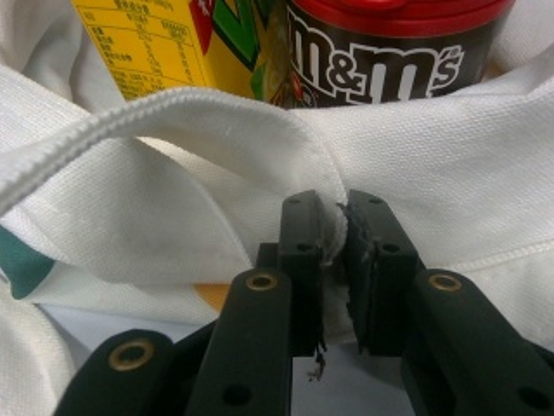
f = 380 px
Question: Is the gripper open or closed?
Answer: The gripper is nearly closed, with its jaws pinching some white fabric.

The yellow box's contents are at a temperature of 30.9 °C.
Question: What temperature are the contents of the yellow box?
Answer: 30.9 °C.

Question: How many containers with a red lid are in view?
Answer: One.

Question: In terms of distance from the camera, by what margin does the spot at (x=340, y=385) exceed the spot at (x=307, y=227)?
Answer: 26 millimeters

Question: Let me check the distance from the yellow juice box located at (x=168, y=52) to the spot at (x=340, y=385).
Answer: 106 millimeters

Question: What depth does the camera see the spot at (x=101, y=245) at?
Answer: 95 millimeters

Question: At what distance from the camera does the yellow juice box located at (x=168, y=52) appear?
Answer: 107 millimeters

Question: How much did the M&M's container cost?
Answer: Can't tell from the photo.

